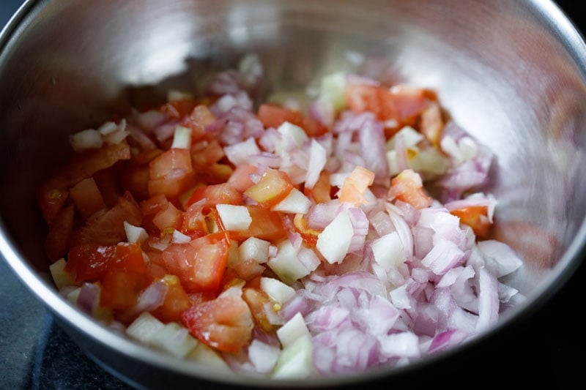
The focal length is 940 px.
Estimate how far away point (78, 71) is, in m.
0.30
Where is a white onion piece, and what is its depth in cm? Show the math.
Pixel: (487, 301)
Edge pixels: (486, 268), (486, 329)
Size in the image = 329 - 268 = 61 px
Real size ≈ 1.7 cm
Distance from the camera = focal length × real size / size in the image = 940 × 1.7 / 61 = 26.2 cm
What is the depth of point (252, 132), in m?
0.31
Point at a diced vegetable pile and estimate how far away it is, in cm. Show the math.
Pixel: (283, 227)
Edge pixels: (45, 216), (517, 257)
Size in the image = √((517 - 45)² + (257 - 216)²) = 474 px
Real size ≈ 14.0 cm
Distance from the camera = focal length × real size / size in the image = 940 × 14.0 / 474 = 27.8 cm
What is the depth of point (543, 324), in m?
0.27
